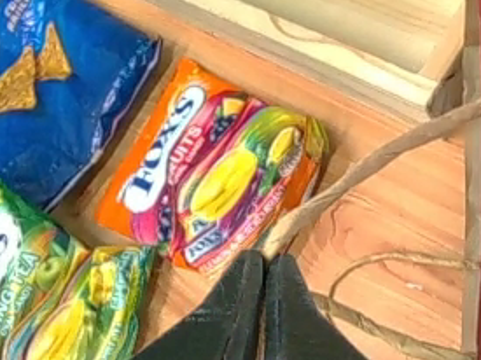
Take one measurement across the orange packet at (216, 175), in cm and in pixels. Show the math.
Actual size ≈ 11.9 cm
Edge pixels: (172, 260), (257, 99)
Apparent size = √((257 − 172)² + (260 − 99)²) = 182 px
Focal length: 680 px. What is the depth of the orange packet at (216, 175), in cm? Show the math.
Distance from the camera = focal length × actual size ÷ apparent size = 680 × 11.9 ÷ 182 = 44.5 cm
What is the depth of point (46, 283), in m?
0.453
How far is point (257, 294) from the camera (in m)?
0.116
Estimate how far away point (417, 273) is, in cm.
39.7
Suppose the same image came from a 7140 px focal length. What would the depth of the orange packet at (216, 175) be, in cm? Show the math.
Distance from the camera = focal length × actual size ÷ apparent size = 7140 × 11.9 ÷ 182 = 466.8 cm
